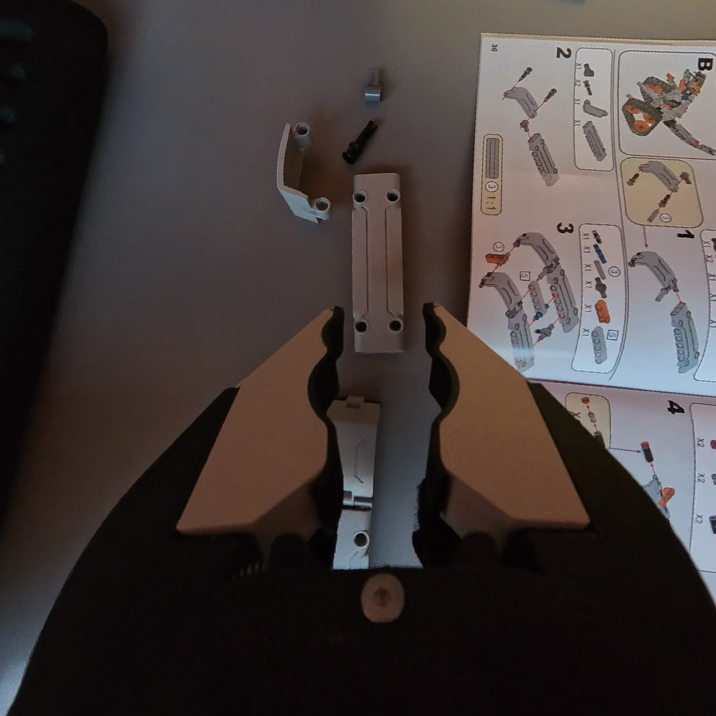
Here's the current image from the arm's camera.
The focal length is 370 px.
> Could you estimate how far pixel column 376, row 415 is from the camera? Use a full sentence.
Pixel column 376, row 415 has a depth from the camera of 161 mm.
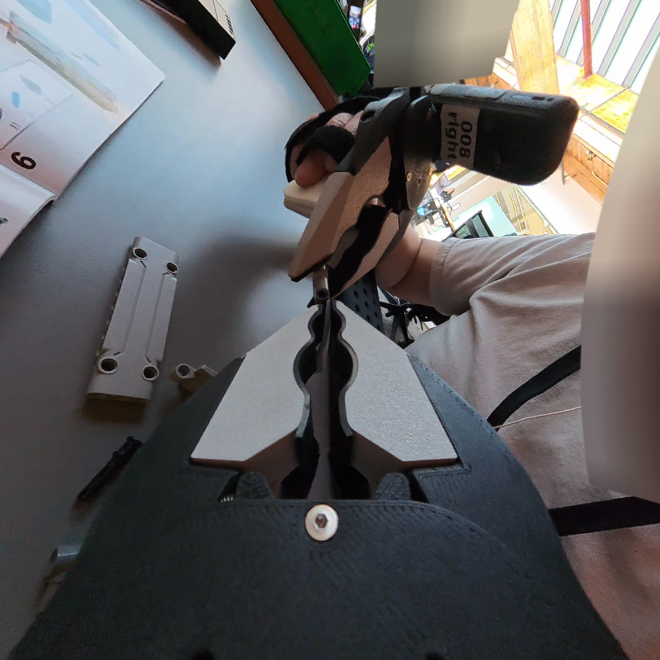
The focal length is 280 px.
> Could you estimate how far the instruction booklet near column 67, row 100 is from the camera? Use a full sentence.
The instruction booklet near column 67, row 100 has a depth from the camera of 151 mm.
